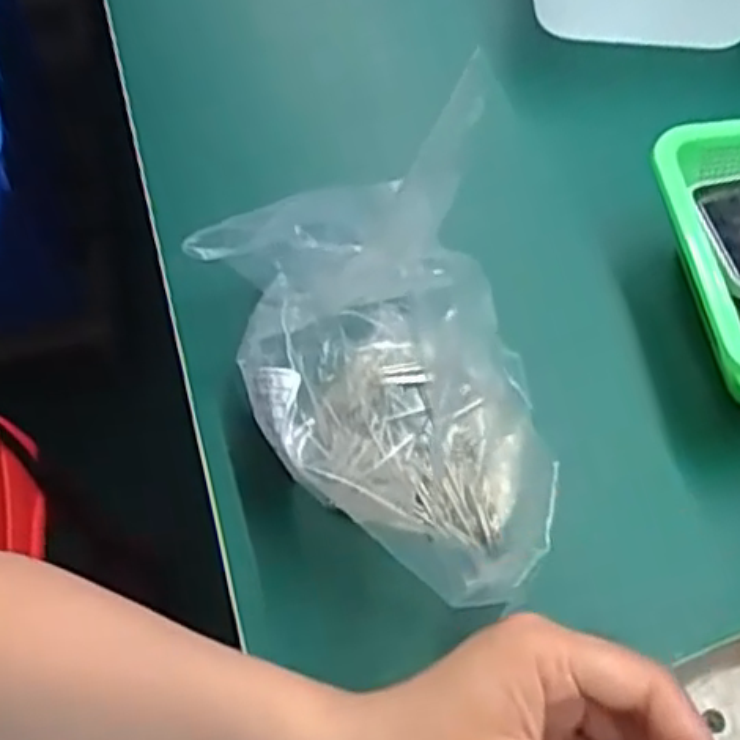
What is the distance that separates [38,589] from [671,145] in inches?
14.83

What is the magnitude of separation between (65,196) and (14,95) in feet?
0.532

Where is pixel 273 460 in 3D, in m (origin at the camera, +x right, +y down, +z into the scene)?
(-0.049, 0.046, 0.469)

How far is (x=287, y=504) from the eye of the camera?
46.0cm

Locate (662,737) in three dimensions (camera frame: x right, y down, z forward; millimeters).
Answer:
(90, 114, 289)

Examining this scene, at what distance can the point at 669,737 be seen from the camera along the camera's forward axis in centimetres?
28.8

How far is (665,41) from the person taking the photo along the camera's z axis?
63.9cm

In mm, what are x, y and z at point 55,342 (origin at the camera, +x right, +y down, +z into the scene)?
(-451, -37, 1339)

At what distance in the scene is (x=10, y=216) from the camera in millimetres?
1452

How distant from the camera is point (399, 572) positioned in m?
0.443

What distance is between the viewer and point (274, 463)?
18.39 inches

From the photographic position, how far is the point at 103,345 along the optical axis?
4.393 ft

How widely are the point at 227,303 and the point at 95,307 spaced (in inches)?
42.81

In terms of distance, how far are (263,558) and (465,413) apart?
124 millimetres

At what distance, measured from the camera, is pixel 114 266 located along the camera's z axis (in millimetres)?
1504

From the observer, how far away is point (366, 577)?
0.445 m
